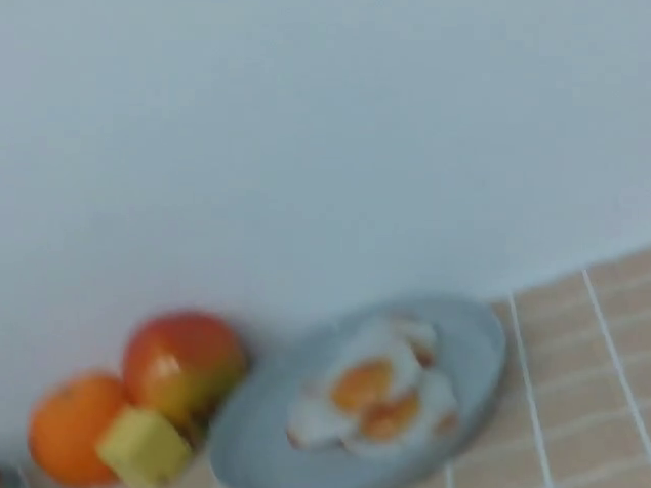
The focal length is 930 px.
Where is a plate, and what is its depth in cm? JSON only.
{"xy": [289, 480], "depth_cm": 51.9}
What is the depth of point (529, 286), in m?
0.591
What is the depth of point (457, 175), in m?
0.565
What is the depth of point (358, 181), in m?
0.572
